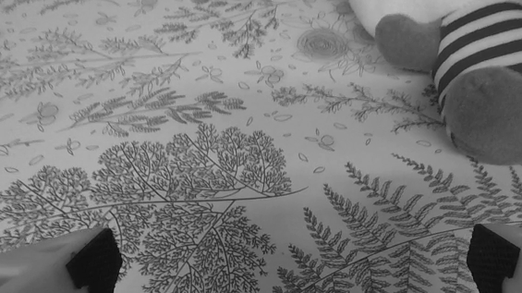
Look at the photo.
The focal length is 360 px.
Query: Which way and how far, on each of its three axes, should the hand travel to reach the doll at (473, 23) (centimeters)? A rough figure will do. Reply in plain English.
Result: Go 10 cm to the right, 3 cm up and 13 cm forward.
